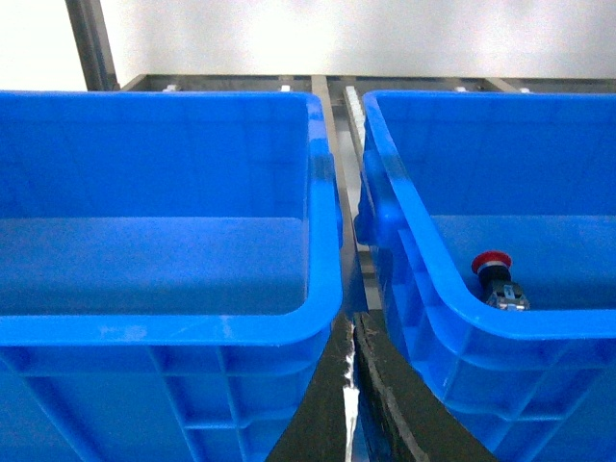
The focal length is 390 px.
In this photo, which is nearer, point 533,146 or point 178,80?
point 533,146

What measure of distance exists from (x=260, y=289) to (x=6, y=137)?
1.040 ft

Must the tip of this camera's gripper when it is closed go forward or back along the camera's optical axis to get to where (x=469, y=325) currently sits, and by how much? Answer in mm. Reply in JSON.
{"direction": "forward", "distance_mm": 67}

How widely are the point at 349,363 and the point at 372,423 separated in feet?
0.041

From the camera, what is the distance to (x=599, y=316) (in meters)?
0.162

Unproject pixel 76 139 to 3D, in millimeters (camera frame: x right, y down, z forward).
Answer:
(-258, -111, 413)

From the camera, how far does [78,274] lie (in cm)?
41.0

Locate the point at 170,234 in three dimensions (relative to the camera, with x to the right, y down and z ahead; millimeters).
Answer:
(-174, -10, 459)

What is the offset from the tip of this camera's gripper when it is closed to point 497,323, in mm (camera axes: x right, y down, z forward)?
(64, 10, 58)

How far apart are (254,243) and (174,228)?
0.103m

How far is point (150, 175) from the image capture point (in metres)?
0.443

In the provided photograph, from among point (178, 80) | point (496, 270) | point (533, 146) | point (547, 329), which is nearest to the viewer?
point (547, 329)

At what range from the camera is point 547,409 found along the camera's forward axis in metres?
0.203

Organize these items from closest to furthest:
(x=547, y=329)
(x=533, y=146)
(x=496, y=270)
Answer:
(x=547, y=329) → (x=496, y=270) → (x=533, y=146)

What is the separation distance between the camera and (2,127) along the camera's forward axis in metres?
0.405

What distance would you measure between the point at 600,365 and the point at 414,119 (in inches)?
12.12

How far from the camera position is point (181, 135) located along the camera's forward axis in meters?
0.411

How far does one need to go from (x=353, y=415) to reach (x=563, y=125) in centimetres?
47.2

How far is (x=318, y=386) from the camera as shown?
7.3 cm

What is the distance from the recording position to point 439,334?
0.607 ft

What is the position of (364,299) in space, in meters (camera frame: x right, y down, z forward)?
(0.044, 0.055, 0.377)

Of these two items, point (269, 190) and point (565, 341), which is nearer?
point (565, 341)

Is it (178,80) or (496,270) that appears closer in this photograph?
(496,270)

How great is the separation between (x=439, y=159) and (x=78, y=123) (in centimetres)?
39.2

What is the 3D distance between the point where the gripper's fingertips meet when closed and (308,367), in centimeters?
8.0

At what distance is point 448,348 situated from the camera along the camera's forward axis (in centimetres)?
18.1

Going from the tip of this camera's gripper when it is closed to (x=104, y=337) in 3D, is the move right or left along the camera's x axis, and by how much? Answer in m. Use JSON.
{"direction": "left", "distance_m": 0.089}
